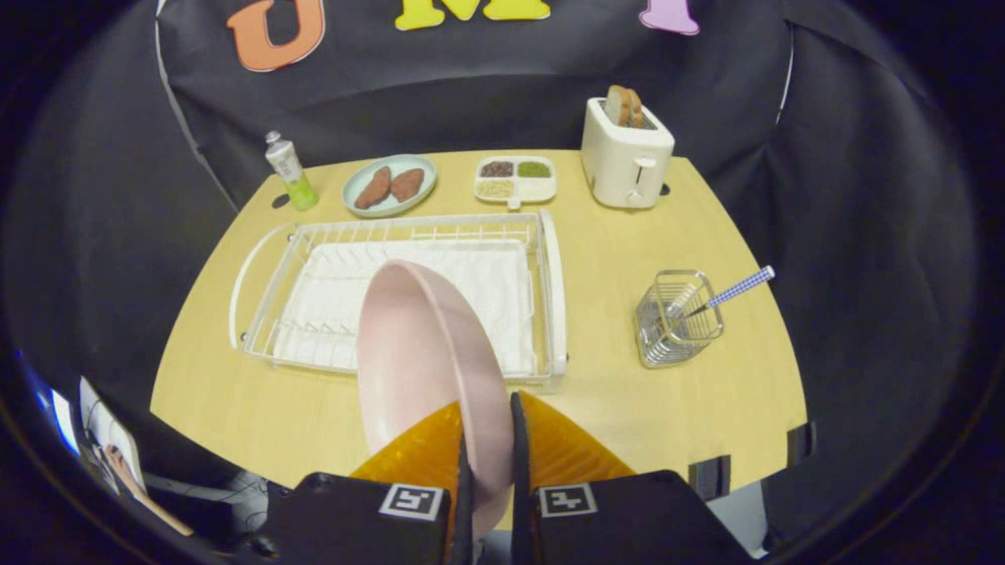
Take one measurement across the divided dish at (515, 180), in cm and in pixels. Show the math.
Physical size ≈ 16.4 cm
Edge pixels: (474, 182), (556, 182)
Size in pixels = 556 - 474 = 82 px
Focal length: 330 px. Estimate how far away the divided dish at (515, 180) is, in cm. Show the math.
Depth = focal length × physical size / size in pixels = 330 × 16.4 / 82 = 66.0 cm
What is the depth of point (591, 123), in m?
0.555
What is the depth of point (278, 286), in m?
0.413
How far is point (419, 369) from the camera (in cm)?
21.9
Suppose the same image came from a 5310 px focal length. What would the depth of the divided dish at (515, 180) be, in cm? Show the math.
Depth = focal length × physical size / size in pixels = 5310 × 16.4 / 82 = 1062.0 cm
